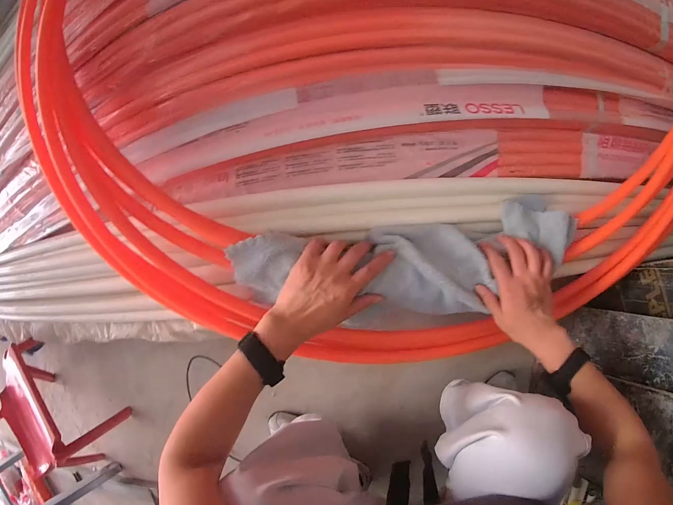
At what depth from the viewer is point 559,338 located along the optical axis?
12.27 inches

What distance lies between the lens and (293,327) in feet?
1.142

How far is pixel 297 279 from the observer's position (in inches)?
14.46

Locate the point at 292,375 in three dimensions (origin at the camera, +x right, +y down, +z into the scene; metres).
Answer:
(-0.095, 0.246, 0.606)

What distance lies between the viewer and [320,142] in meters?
0.412

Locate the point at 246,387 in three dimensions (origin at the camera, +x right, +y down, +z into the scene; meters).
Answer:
(-0.099, 0.140, 0.304)

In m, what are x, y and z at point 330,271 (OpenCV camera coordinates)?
(-0.007, 0.022, 0.365)

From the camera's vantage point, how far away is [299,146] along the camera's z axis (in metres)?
0.415

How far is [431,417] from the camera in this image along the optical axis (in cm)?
55.1

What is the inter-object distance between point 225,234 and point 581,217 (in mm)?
495

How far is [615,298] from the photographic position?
1.387 feet

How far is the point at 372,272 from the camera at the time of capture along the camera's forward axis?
1.261 feet

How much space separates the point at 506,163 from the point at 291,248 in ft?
1.073

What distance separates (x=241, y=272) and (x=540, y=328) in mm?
382

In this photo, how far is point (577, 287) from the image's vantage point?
1.348 feet
